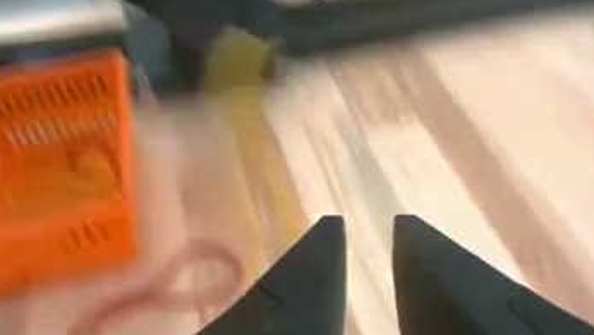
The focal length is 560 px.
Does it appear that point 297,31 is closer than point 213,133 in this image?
No

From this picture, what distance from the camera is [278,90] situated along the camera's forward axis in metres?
0.443

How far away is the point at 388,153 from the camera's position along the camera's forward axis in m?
0.380

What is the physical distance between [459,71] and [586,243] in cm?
18.1

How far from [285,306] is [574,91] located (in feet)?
1.355

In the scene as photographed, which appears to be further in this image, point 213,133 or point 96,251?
point 213,133

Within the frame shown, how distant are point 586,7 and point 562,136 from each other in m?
0.198

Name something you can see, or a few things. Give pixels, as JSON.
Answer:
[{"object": "thin yellow rubber band", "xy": [251, 122]}]

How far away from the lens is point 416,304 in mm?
89

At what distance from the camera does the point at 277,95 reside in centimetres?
43.7

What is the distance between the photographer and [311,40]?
0.470 m

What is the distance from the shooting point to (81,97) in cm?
39.5

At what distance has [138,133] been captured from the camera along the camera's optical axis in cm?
41.5

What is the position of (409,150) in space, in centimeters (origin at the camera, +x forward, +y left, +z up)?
(38.0, -7.7, 1.2)

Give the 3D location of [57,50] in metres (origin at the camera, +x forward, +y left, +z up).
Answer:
(0.483, 0.206, 0.101)

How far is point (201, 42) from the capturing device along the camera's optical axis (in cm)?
14.2

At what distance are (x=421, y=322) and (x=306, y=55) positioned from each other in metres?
0.408
